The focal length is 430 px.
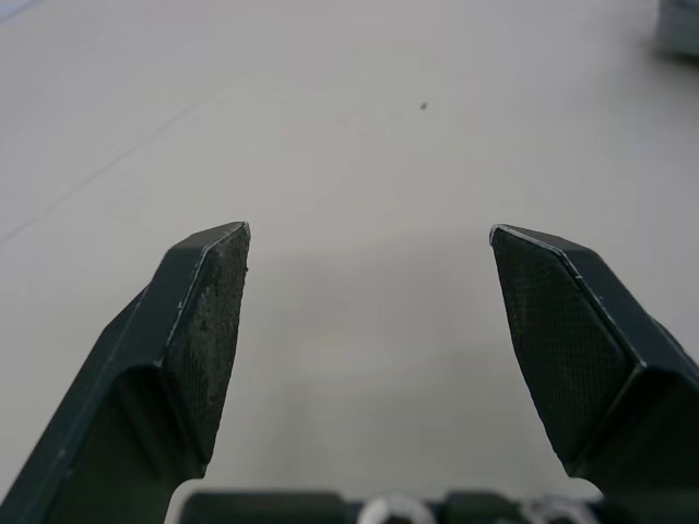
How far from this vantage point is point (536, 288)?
7.8cm

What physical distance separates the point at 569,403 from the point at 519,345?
0.059 feet

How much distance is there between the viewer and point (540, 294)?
76 mm

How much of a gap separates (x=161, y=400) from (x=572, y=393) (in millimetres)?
62

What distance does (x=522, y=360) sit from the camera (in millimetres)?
84

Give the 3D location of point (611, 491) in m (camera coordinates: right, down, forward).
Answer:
(0.039, 0.034, 0.063)

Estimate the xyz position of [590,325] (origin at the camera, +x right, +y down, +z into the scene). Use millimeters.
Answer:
(36, 9, 62)

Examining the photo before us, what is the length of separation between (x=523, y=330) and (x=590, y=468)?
0.026 meters

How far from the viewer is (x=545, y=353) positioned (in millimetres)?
75

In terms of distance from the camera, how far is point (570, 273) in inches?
2.67

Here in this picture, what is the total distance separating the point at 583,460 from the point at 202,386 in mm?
61

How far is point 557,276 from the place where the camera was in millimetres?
71

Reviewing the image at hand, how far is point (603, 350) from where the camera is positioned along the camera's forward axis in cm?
6.0

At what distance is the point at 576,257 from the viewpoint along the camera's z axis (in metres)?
0.070

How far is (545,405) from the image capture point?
7.5cm

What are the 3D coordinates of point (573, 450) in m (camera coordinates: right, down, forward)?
(0.036, 0.030, 0.067)

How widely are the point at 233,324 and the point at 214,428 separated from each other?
0.065 feet
